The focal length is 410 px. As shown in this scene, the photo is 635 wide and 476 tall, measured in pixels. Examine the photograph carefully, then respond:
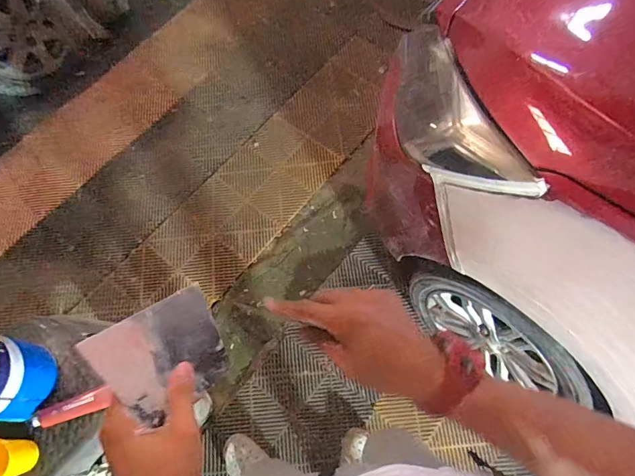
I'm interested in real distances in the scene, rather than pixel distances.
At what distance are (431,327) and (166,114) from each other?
146.9 cm

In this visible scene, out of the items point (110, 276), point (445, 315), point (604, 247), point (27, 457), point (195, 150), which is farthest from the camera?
point (195, 150)

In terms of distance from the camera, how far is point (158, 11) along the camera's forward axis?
2245 mm

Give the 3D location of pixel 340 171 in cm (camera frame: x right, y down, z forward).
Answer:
(9.7, -28.3, 175.9)

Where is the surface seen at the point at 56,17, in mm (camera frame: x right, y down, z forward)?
(-1132, -956, 1749)

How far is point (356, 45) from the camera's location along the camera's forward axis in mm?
2015

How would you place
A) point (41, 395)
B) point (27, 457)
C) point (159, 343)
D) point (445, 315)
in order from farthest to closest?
point (445, 315), point (41, 395), point (27, 457), point (159, 343)

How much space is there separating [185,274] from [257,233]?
324mm

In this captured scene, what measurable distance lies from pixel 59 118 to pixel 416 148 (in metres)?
1.80

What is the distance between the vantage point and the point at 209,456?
53.33 inches

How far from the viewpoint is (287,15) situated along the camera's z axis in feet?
7.02

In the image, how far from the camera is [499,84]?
949 mm

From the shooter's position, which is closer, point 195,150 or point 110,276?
point 110,276

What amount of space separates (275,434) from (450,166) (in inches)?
41.91

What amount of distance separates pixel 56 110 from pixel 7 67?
0.25m

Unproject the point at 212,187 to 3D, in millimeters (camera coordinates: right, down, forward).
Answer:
(-451, -217, 1742)

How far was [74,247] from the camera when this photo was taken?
5.474 feet

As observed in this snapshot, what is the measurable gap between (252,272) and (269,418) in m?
0.54

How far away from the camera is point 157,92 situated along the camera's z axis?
1901 millimetres

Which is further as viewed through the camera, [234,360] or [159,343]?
[234,360]

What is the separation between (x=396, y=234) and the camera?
116.4 cm

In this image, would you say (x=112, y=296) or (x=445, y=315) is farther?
(x=112, y=296)

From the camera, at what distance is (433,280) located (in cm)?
119.3
